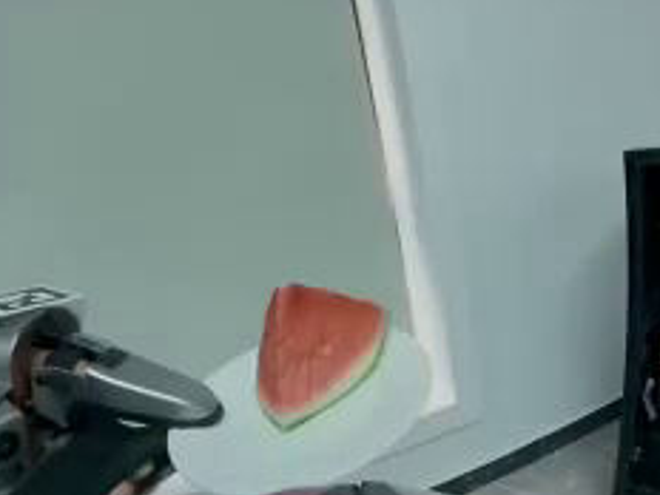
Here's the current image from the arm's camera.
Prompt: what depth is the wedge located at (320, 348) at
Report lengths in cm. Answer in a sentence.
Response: The wedge located at (320, 348) is at a depth of 22.6 cm.

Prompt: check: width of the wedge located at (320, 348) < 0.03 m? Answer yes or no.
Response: No

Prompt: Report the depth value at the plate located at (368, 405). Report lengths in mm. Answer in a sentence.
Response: The camera is separated from the plate located at (368, 405) by 213 mm.

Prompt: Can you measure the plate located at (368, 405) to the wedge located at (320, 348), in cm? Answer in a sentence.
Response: The estimated distance from the wedge located at (320, 348) to the plate located at (368, 405) is 4.0 cm.

